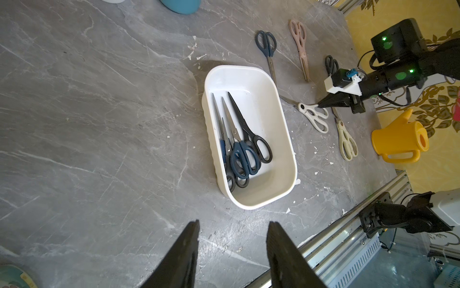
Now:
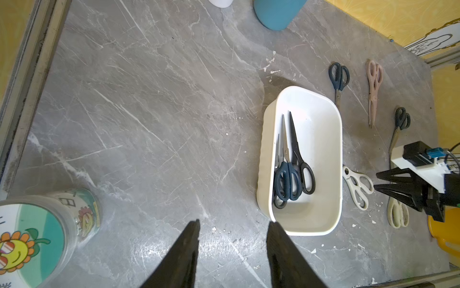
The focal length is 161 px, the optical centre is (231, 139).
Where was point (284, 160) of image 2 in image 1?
[235, 141]
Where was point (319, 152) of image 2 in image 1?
[266, 121]
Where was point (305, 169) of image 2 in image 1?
[259, 141]
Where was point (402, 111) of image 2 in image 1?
[330, 58]
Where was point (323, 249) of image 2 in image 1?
[296, 205]
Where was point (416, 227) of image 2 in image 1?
[365, 152]
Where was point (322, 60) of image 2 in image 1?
[246, 32]
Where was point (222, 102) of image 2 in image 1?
[152, 105]
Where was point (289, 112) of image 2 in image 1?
[227, 93]
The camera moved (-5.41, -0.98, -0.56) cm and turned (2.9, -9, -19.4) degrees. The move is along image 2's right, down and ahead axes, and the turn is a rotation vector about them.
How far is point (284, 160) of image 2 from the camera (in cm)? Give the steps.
Match in image 1: (235, 141)
Lens distortion: small
Corrected for the turn = (235, 141) rotated by (-2.9, 9, 19.4) degrees = (258, 155)
Disparity in x = 258 - 284 = -26 px
Pixels from centre = 258 - 231 = 27 px
Depth = (focal length × move right - pixels from centre × move ahead) / disparity = (161 × (-5.41) - 27 × (-0.56)) / (-26) = (-871.01 - (-15.12)) / (-26) = -855.89 / (-26) = 32.9 cm
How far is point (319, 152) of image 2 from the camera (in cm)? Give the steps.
Match in image 1: (266, 121)
Lens distortion: small
Corrected for the turn = (266, 121) rotated by (-2.9, 9, 19.4) degrees = (296, 146)
Disparity in x = 296 - 319 = -23 px
Pixels from centre = 296 - 231 = 65 px
Depth = (focal length × move right - pixels from centre × move ahead) / disparity = (161 × (-5.41) - 65 × (-0.56)) / (-23) = (-871.01 - (-36.4)) / (-23) = -834.61 / (-23) = 36.3 cm
